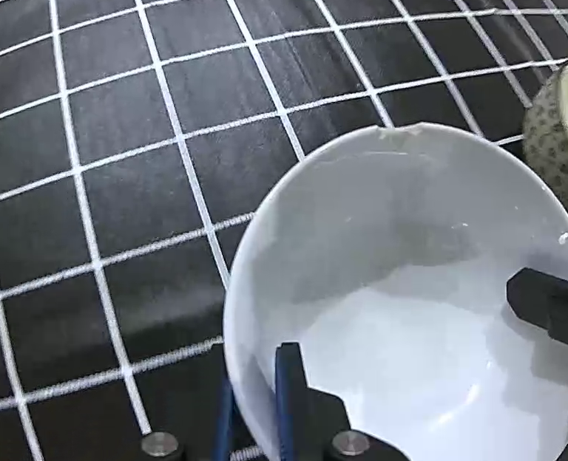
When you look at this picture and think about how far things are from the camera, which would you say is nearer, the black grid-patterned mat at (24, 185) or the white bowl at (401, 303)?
The white bowl

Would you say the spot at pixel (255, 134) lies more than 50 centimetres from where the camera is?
No

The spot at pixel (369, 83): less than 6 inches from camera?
No

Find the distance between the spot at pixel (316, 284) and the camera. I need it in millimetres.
141 millimetres

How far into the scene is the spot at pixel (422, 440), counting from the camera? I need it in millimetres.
136 millimetres

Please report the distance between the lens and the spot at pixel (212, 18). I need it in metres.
0.230 metres

